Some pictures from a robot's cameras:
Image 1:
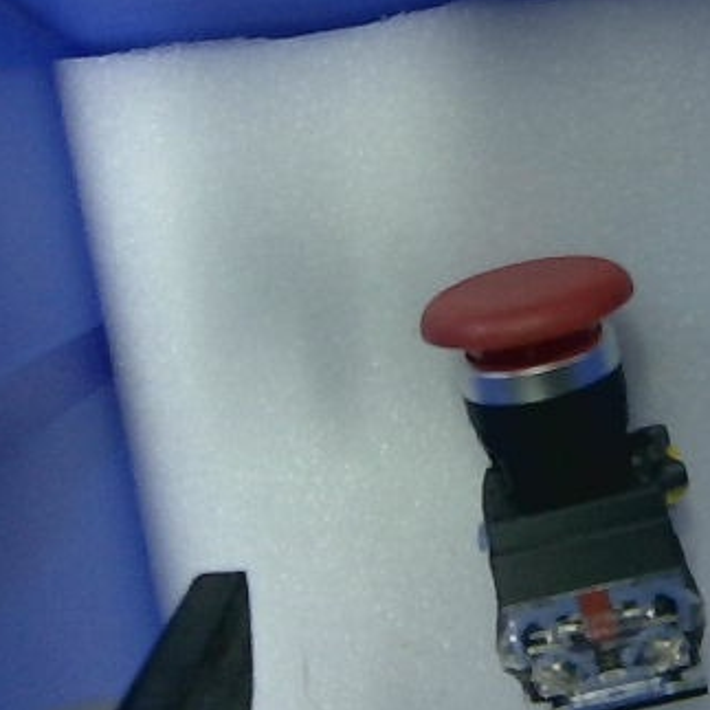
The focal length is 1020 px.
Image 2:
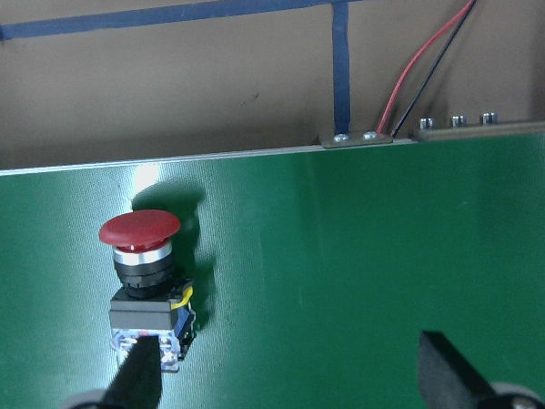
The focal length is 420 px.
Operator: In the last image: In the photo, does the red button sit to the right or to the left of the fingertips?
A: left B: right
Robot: A
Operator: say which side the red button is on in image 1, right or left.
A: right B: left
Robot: A
